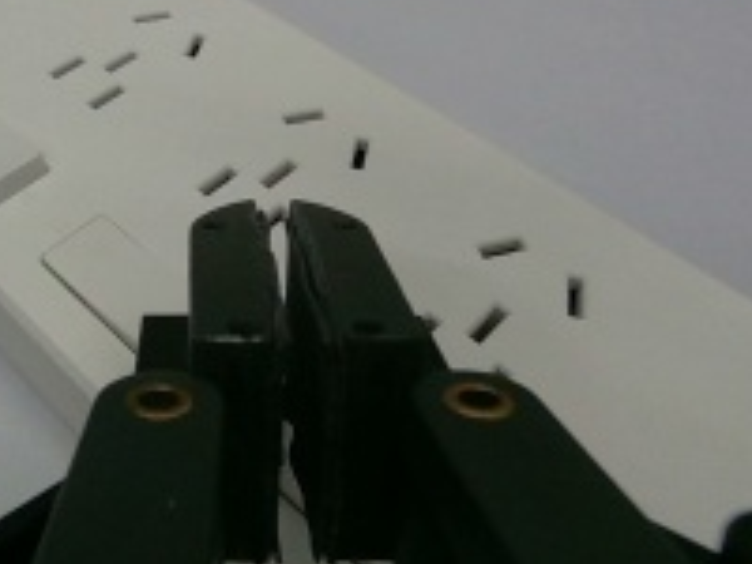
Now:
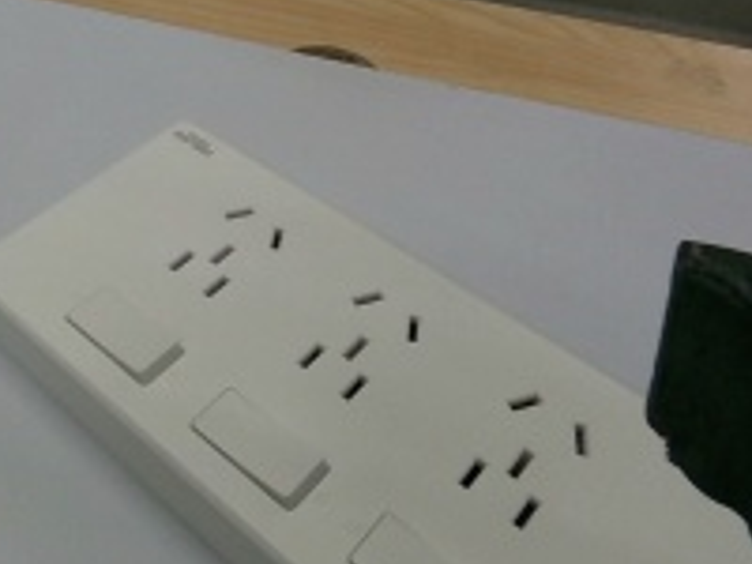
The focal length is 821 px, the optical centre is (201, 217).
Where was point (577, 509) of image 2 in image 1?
[559, 383]
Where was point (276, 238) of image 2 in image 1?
[194, 46]
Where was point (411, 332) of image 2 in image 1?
[356, 158]
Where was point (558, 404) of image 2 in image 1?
[549, 253]
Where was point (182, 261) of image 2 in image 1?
[67, 68]
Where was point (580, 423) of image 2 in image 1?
[577, 277]
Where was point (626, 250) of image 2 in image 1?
[654, 95]
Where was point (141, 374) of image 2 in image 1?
out of view
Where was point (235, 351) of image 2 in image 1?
[116, 172]
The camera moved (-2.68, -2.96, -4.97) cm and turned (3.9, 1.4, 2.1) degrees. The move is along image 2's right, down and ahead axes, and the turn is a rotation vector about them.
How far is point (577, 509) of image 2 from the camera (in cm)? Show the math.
Match in image 1: (559, 383)
Lens distortion: small
With the camera's turn undone = (559, 383) rotated by (-3.9, -1.4, -2.1) degrees = (548, 427)
Parallax in y = 427 - 509 = -82 px
Pixels from centre = 427 - 217 = 210 px
Depth = (focal length × move down - pixels from centre × move ahead) / parallax = (821 × (-2.96) - 210 × (-4.97)) / (-82) = (-2430.16 - (-1043.7)) / (-82) = -1386.46 / (-82) = 16.9 cm
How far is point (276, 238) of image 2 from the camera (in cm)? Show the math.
Match in image 1: (194, 46)
Lens distortion: small
With the camera's turn undone = (194, 46) rotated by (-3.9, -1.4, -2.1) degrees = (169, 104)
Parallax in y = 104 - 238 = -134 px
Pixels from centre = 104 - 217 = -113 px
Depth = (focal length × move down - pixels from centre × move ahead) / parallax = (821 × (-2.96) - (-113) × (-4.97)) / (-134) = (-2430.16 - 561.61) / (-134) = -2991.77 / (-134) = 22.3 cm
